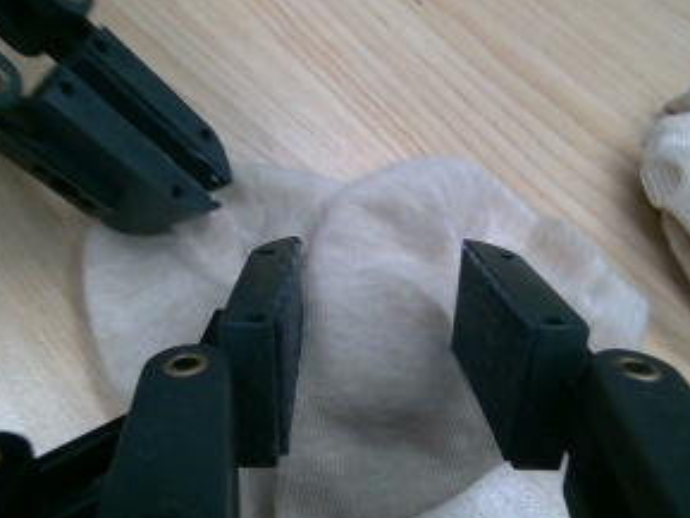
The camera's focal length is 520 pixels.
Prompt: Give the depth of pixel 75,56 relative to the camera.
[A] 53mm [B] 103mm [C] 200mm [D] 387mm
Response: [B]

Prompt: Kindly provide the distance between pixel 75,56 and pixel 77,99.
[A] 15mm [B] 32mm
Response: [A]

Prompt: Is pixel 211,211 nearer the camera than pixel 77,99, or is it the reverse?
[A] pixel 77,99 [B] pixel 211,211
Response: [A]

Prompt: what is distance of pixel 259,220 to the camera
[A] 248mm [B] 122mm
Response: [B]

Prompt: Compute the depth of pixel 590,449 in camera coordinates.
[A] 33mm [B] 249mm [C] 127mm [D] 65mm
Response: [D]

